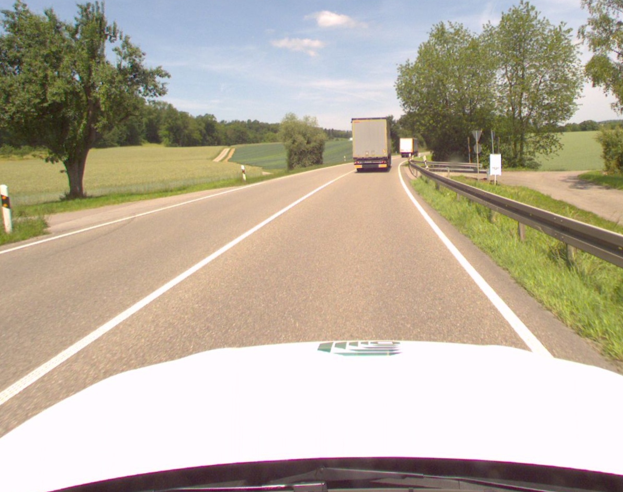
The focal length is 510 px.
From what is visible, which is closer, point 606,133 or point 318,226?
point 318,226

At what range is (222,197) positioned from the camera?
1903cm

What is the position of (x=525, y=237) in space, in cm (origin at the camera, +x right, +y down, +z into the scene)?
(369, -14, 853)

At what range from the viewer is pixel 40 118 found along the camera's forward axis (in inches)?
1109

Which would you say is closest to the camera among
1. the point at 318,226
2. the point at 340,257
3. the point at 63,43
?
the point at 340,257

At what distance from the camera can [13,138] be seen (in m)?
27.9

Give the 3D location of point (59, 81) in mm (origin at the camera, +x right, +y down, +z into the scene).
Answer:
(-12891, -8389, 26204)

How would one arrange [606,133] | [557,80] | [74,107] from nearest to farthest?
1. [74,107]
2. [606,133]
3. [557,80]

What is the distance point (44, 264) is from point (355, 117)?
2951cm

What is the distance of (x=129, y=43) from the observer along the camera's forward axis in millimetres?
24877

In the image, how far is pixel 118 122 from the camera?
2689 centimetres

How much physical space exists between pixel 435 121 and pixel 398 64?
799 centimetres

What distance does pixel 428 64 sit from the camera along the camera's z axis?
44.0 meters

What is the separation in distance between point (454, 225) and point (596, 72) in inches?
770

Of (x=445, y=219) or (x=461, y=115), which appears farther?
(x=461, y=115)

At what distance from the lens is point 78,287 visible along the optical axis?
6488 mm

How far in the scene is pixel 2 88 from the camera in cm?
2647

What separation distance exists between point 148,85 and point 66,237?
60.1 feet

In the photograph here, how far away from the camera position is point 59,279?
6.86 meters

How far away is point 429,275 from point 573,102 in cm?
4284

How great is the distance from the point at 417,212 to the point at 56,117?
2309 centimetres

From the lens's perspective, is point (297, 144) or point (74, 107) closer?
point (74, 107)

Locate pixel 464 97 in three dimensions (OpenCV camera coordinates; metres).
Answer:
(15.47, -14.51, 48.20)
